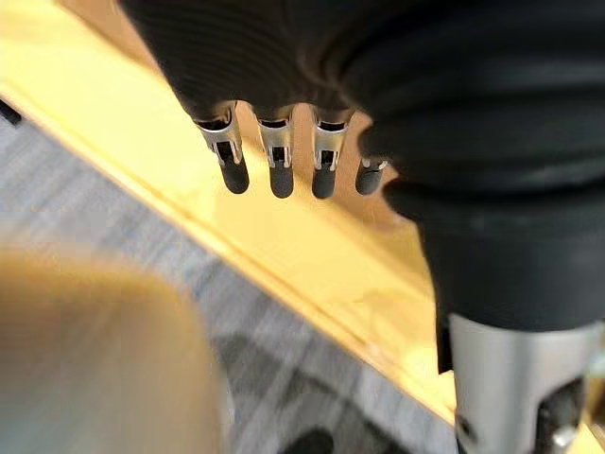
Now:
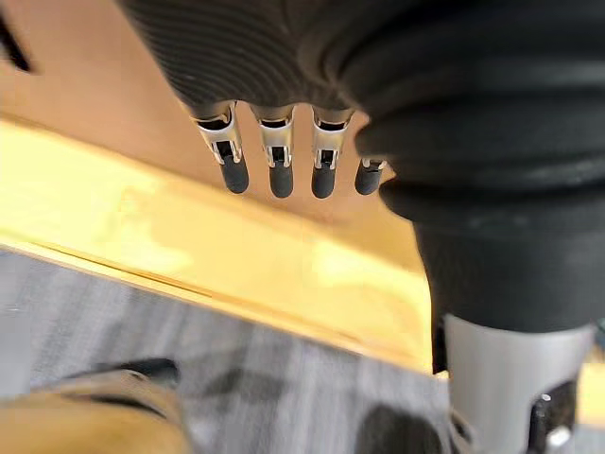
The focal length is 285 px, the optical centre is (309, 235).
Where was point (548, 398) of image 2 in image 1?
on the gripper
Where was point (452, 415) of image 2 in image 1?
on the gripper
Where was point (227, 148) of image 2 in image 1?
on the gripper
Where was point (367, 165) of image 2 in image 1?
on the gripper
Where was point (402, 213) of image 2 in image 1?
on the gripper
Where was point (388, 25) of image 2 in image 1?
on the gripper
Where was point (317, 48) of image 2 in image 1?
on the gripper
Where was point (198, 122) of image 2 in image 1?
on the gripper
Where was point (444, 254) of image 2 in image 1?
on the gripper
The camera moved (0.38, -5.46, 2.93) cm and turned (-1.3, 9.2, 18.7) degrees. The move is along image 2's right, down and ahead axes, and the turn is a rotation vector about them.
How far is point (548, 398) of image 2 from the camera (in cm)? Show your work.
Same point in image 1: it moves with the camera, so can't triangulate
Depth ~ 5.8 cm
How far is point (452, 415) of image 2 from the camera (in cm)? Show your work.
Same point in image 1: it moves with the camera, so can't triangulate
Depth ~ 7.7 cm
